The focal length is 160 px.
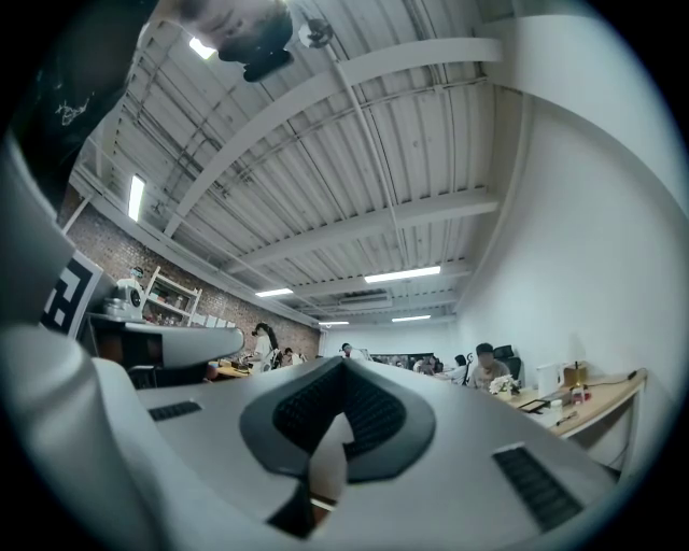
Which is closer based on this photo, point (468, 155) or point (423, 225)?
point (468, 155)

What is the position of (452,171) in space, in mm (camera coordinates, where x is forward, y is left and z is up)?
(1590, -1334, 1258)

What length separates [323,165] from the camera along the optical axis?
5.645 ft

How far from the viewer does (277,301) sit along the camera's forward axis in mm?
5062

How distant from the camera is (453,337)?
4.675 meters

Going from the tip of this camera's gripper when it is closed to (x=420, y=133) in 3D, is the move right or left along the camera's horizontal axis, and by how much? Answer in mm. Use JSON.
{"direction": "right", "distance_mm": 810}

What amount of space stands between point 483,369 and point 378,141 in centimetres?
296.9

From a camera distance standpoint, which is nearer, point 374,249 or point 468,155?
point 468,155

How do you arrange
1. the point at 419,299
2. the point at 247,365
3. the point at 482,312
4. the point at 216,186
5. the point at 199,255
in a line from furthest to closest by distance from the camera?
the point at 419,299 > the point at 199,255 > the point at 482,312 > the point at 247,365 > the point at 216,186

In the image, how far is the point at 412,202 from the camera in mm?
2025

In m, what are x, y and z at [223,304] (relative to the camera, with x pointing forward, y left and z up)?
(3.825, 3.302, -0.828)

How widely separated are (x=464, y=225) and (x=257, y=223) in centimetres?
354.5

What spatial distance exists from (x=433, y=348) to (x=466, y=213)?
4727 millimetres

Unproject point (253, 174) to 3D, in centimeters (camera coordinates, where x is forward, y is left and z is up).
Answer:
(179.9, 119.8, 131.1)

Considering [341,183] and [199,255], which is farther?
[199,255]

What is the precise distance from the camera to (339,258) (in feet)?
11.244

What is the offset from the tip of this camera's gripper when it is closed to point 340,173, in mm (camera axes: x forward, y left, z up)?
(1700, 35, 1276)

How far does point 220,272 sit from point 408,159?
4400 millimetres

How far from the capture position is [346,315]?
5948 millimetres

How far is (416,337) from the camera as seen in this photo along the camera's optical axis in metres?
5.201

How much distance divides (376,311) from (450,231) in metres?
3.864

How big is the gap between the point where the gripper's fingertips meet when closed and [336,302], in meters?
5.450

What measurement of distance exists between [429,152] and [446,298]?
14.142 feet

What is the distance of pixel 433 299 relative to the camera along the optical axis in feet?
15.341

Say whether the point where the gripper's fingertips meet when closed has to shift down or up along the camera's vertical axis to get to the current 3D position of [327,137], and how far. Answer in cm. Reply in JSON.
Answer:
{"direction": "up", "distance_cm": 150.5}

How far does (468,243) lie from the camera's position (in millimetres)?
2671

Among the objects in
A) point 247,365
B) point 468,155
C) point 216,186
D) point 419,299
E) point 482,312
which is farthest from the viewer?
point 419,299
